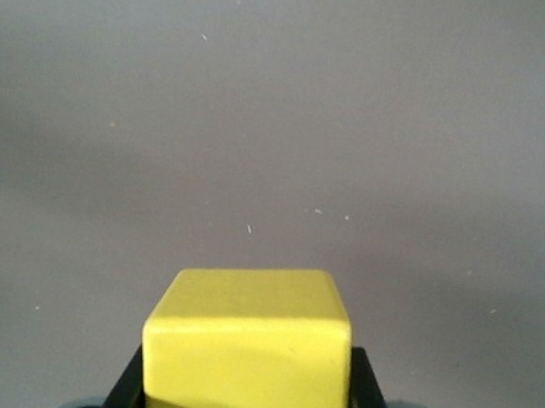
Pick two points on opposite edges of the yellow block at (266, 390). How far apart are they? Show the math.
Actual span ≈ 4.9 cm
Endpoints: (145, 390), (348, 390)
Apparent span = 348 - 145 = 203 px
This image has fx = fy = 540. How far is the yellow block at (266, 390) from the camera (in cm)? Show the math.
Depth = focal length * actual span / apparent span = 540 * 4.9 / 203 = 13.0 cm
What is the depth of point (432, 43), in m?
0.36
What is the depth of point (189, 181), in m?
0.40
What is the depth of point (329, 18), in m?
0.36
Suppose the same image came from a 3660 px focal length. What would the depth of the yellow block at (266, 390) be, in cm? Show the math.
Depth = focal length * actual span / apparent span = 3660 * 4.9 / 203 = 88.3 cm
